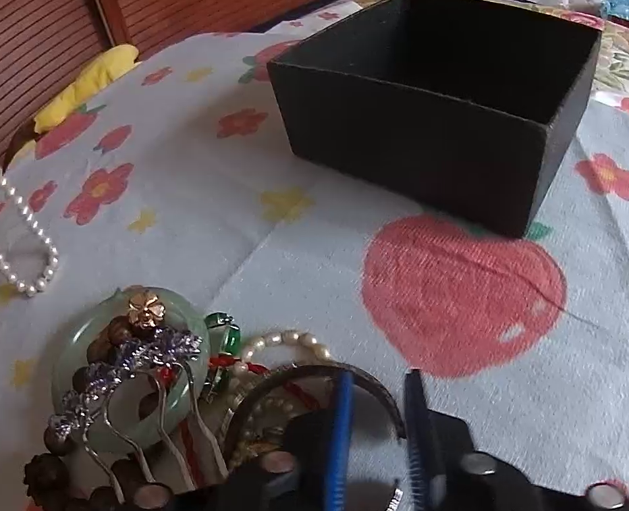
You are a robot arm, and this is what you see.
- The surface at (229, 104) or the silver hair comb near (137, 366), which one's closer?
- the silver hair comb near (137, 366)
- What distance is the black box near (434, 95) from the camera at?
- around 13.3 cm
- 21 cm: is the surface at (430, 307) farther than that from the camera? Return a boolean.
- false
